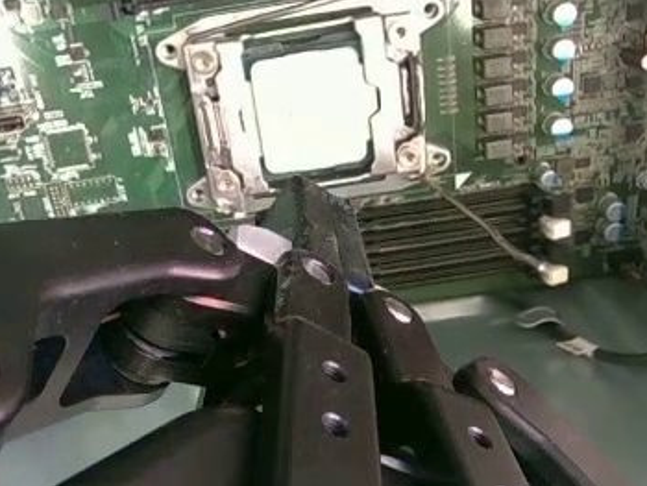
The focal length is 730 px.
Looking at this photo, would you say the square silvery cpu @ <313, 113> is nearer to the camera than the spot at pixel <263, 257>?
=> nope
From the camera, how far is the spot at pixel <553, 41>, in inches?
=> 10.7 in.
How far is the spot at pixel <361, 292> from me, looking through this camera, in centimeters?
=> About 13.3 cm from the camera.
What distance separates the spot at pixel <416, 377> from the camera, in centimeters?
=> Somewhere near 10.9 cm.
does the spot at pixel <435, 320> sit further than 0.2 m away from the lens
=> yep
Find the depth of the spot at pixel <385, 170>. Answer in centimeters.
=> It's roughly 28.4 cm from the lens.
